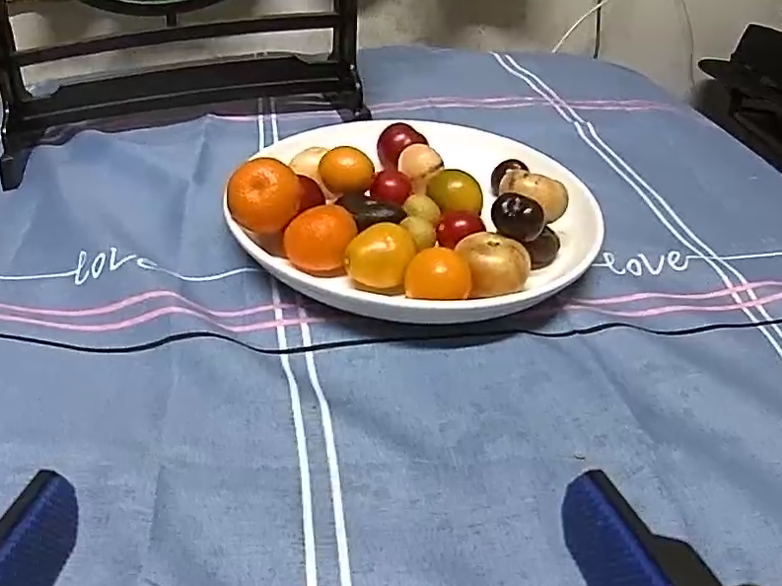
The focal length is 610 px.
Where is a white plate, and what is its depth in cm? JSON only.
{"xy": [467, 149], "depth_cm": 48.1}
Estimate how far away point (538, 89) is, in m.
0.622
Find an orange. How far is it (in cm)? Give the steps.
Location: (265, 189)
Opposite edges: (226, 195), (301, 195)
Apparent span = 301 − 226 = 75 px
Physical span ≈ 4.6 cm
Depth = focal length × physical span ÷ apparent span = 610 × 4.6 ÷ 75 = 37.4 cm
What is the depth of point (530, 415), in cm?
28.7
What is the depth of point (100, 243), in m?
0.408
